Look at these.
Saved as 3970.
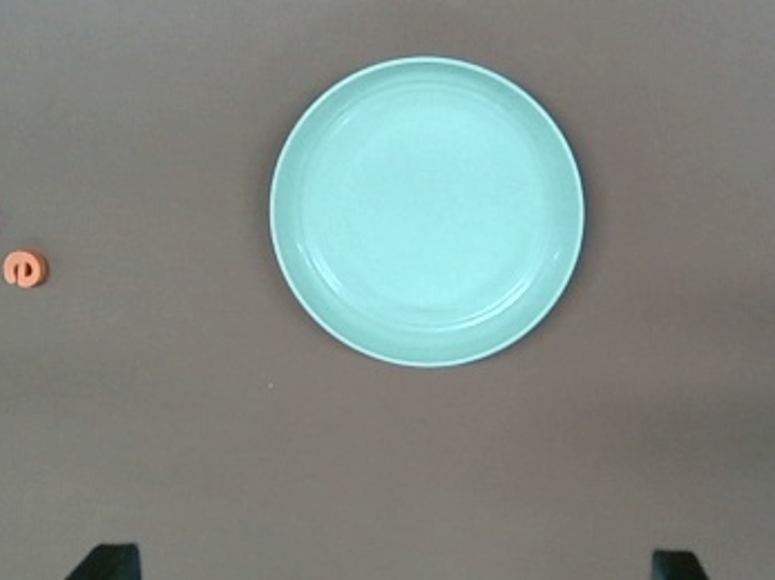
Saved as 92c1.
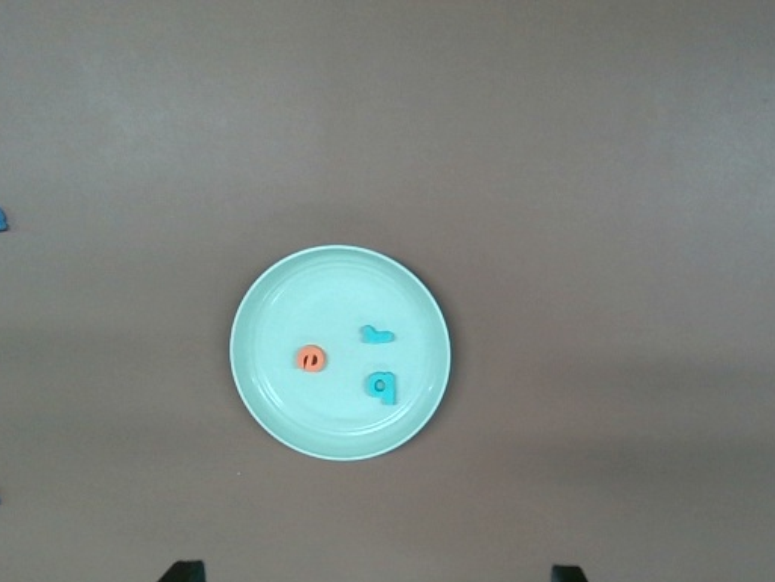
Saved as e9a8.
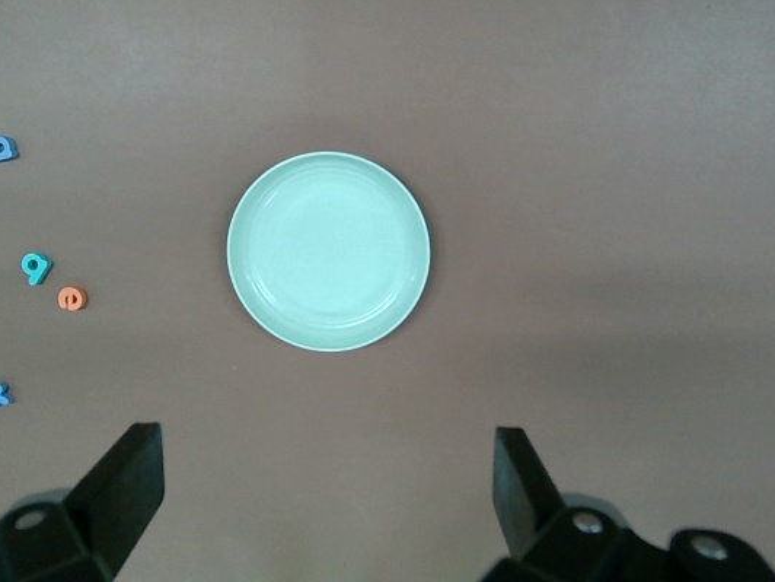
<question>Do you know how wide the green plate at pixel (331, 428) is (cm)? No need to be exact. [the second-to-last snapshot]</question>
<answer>20 centimetres.</answer>
